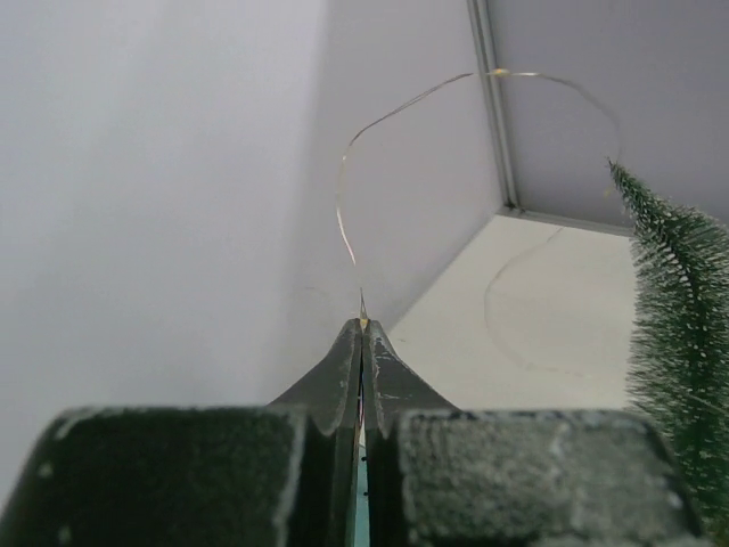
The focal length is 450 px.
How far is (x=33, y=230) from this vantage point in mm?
443

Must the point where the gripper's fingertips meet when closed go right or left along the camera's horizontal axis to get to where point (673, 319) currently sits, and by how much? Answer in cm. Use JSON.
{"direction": "right", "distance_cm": 24.0}

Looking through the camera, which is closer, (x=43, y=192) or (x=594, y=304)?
(x=43, y=192)

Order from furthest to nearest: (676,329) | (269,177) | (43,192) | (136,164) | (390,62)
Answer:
(390,62) > (269,177) > (136,164) > (43,192) > (676,329)

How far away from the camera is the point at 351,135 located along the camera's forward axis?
2.269 ft

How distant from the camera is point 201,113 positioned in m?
0.527

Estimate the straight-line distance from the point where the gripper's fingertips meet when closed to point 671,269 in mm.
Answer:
296

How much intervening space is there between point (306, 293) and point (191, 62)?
355 millimetres

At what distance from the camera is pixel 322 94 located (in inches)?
25.07

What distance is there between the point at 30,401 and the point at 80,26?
392 millimetres

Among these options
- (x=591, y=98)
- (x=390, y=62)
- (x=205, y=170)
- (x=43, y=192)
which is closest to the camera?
(x=43, y=192)

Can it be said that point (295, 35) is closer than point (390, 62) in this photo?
Yes

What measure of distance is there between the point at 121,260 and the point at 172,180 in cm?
10.9

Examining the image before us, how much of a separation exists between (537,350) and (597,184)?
40.6 cm

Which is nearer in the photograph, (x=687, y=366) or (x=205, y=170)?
(x=687, y=366)

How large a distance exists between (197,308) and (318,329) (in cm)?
21.8

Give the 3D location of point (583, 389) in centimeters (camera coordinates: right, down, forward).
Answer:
(30.7, 16.0, 63.0)

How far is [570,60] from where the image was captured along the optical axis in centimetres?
78.0

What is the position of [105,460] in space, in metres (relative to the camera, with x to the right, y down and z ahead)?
(-0.019, 0.014, 0.032)

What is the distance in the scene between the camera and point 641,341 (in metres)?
0.362

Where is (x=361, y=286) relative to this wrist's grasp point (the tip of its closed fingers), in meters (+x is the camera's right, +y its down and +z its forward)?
(-0.010, -0.001, 0.640)

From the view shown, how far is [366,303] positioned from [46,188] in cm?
50.7

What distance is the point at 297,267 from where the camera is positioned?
2.240 ft

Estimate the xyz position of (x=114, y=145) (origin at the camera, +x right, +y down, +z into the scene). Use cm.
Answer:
(-27.2, -14.1, 47.2)

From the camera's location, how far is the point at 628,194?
34.0 centimetres

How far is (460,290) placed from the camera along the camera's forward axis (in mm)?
866

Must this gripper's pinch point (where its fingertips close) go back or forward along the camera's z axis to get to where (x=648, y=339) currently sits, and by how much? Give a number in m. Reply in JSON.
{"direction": "forward", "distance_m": 0.209}
